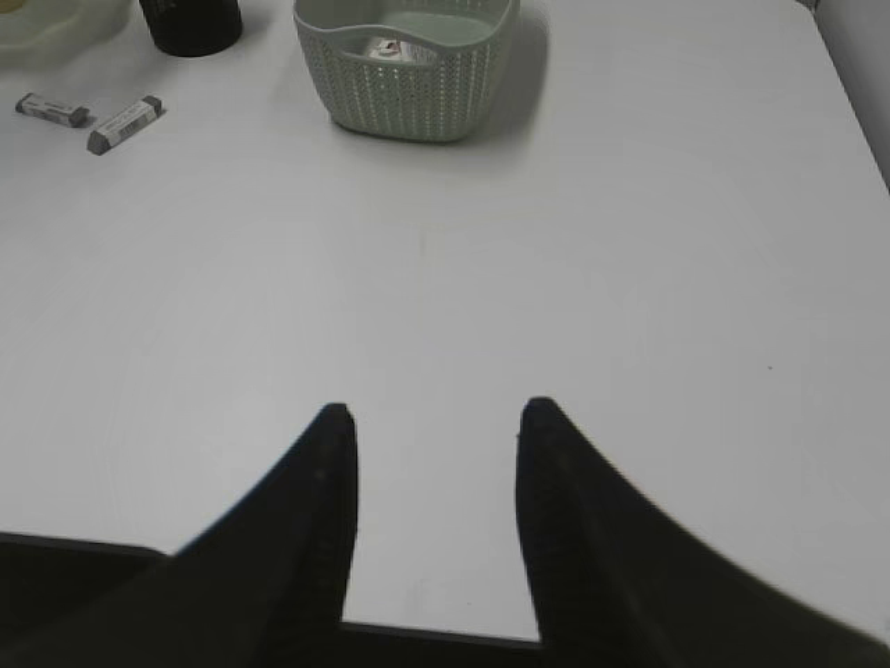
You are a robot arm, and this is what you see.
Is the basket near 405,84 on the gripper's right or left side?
left
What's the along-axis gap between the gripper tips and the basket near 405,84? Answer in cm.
38.4 cm
